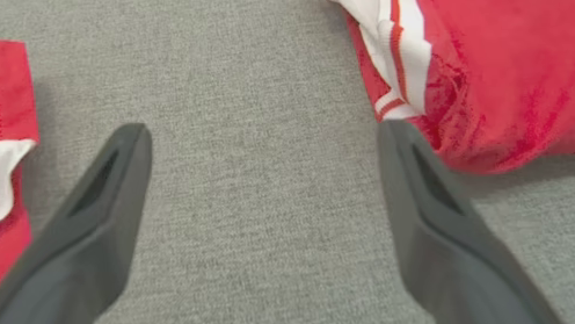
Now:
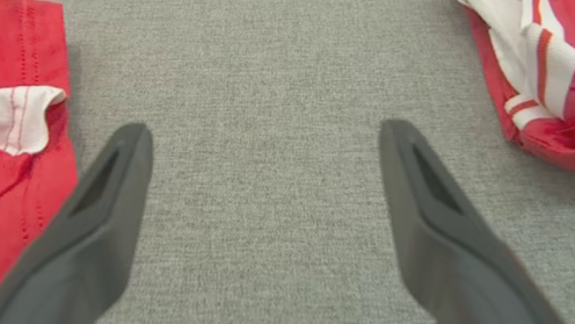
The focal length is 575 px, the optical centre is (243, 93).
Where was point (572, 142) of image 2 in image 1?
[436, 141]
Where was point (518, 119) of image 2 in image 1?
[389, 119]
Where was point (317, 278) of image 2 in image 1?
out of view
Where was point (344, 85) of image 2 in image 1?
[217, 103]
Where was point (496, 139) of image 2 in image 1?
[374, 142]
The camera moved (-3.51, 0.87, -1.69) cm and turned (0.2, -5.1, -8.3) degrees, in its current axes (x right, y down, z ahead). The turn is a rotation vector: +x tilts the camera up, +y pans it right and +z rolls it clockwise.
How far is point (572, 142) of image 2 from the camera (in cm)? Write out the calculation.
Same point in image 1: (436, 141)
Lens distortion: small
With the camera's turn undone = (436, 141) rotated by (-0.2, 5.1, 8.3) degrees = (485, 177)
Parallax in x = 485 - 572 = -87 px
Pixels from centre = 485 - 243 = 242 px
Depth = (focal length * move right - pixels from centre * move ahead) / parallax = (575 * (-3.51) - 242 * (-1.69)) / (-87) = (-2018.25 - (-408.98)) / (-87) = -1609.27 / (-87) = 18.5 cm
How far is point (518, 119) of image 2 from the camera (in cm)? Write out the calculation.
Same point in image 1: (389, 119)
Lens distortion: small
With the camera's turn undone = (389, 119) rotated by (-0.2, 5.1, 8.3) degrees = (439, 147)
Parallax in x = 439 - 518 = -79 px
Pixels from centre = 439 - 243 = 196 px
Depth = (focal length * move right - pixels from centre * move ahead) / parallax = (575 * (-3.51) - 196 * (-1.69)) / (-79) = (-2018.25 - (-331.24)) / (-79) = -1687.01 / (-79) = 21.4 cm
